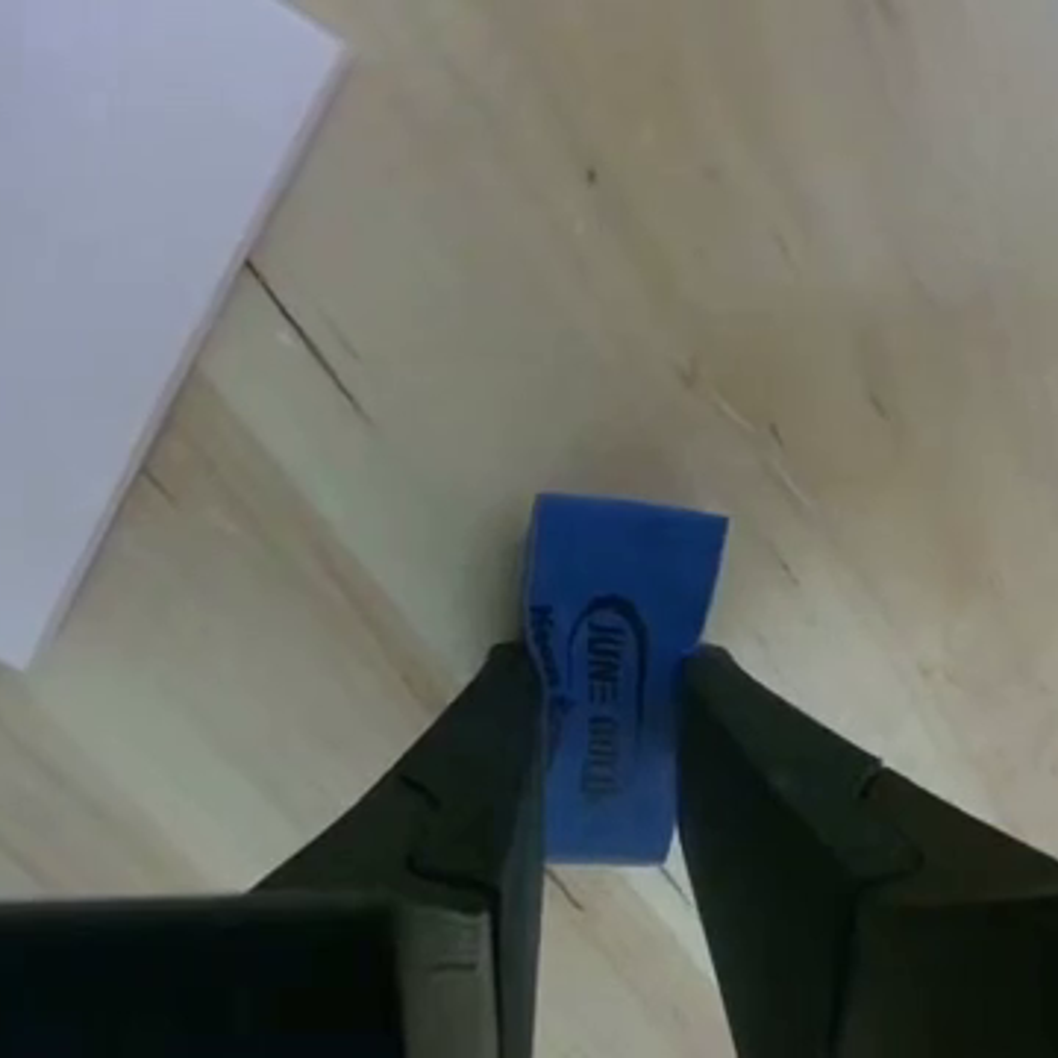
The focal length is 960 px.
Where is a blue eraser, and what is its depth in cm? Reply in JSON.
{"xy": [621, 556], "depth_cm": 9.9}
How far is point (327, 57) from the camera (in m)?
0.086
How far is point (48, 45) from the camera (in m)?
0.084
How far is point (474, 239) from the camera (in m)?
0.093
